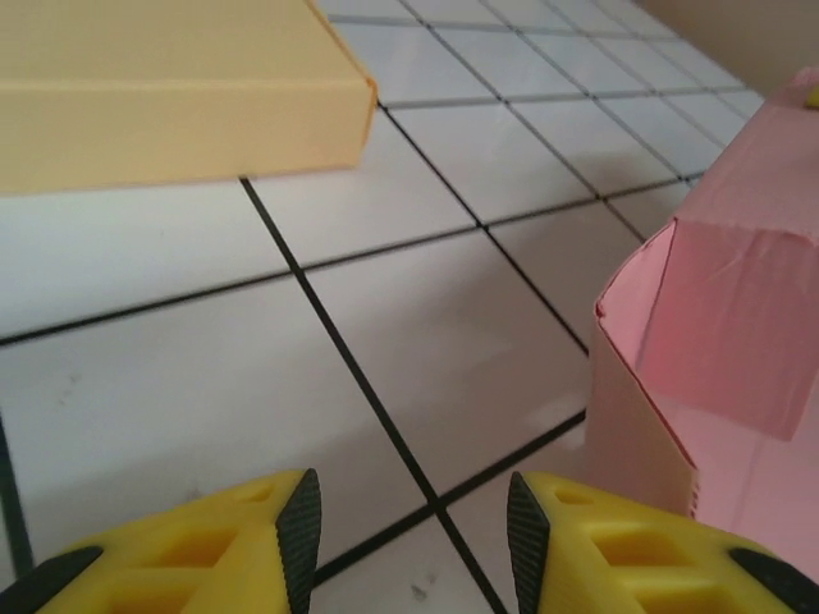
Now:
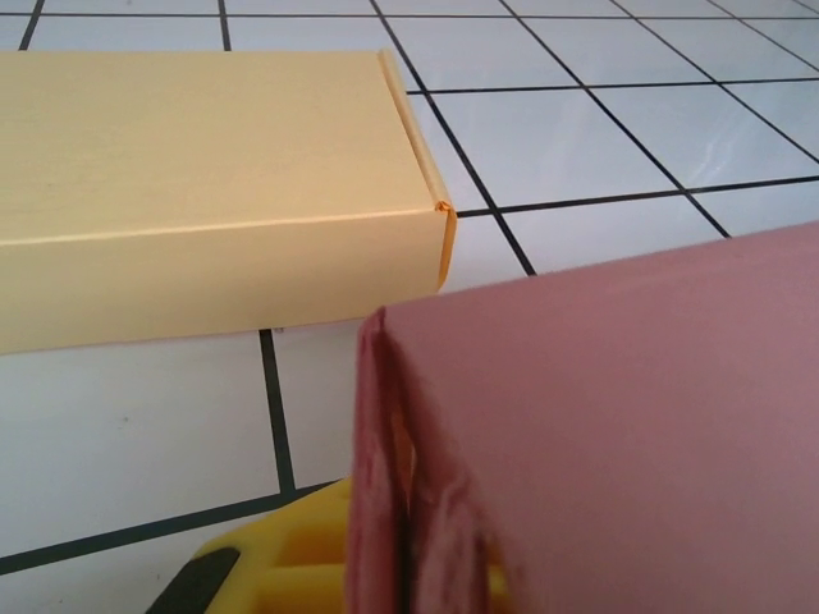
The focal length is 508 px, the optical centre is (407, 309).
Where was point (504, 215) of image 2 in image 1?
[388, 109]
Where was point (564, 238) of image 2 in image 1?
[431, 125]
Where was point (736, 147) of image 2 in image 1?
[530, 72]
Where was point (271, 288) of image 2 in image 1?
[254, 140]
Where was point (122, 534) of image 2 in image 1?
[192, 295]
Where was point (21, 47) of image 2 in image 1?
out of view
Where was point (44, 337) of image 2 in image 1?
[76, 178]
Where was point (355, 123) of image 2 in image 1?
[290, 25]
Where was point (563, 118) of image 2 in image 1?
[414, 44]
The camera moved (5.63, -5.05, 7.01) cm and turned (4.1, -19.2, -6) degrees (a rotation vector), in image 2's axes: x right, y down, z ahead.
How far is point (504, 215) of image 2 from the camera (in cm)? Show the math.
In image 1: (388, 109)
Lens distortion: small
Corrected for the turn = (388, 109) rotated by (-4.1, 19.2, 6) degrees = (581, 149)
Parallax in x = 581 − 504 = 77 px
Pixels from centre = 581 − 407 = 174 px
Depth = (focal length × move right − pixels from centre × move ahead) / parallax = (508 × 5.63 − 174 × 7.01) / 77 = (2860.04 − 1219.74) / 77 = 1640.3 / 77 = 21.3 cm
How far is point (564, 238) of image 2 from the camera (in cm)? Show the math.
In image 1: (431, 125)
Lens distortion: small
Corrected for the turn = (431, 125) rotated by (-4.1, 19.2, 6) degrees = (627, 165)
Parallax in y = 165 − 238 = -73 px
Pixels from centre = 165 − 309 = -144 px
Depth = (focal length × move down − pixels from centre × move ahead) / parallax = (508 × (-5.05) − (-144) × 7.01) / (-73) = (-2565.4 − (-1009.44)) / (-73) = -1555.96 / (-73) = 21.3 cm
